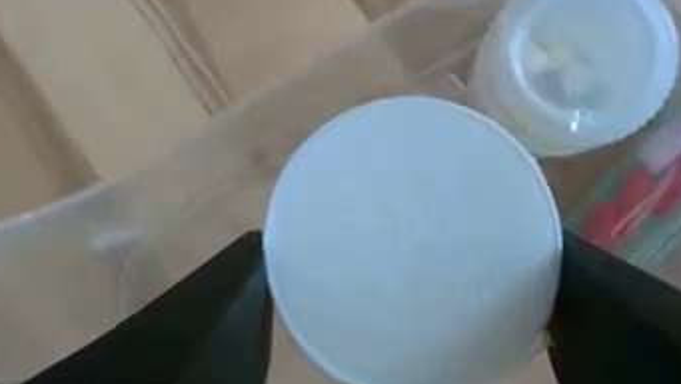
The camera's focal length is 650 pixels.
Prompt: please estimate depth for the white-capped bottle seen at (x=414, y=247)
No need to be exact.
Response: 9 cm

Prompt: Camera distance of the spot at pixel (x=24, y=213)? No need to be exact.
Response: 19 cm

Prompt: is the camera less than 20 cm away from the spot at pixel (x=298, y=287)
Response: yes

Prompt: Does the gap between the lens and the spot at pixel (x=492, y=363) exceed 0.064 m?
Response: yes

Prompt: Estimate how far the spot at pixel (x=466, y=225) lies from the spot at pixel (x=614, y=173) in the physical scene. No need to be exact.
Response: 8 cm

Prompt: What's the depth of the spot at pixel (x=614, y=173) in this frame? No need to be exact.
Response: 16 cm

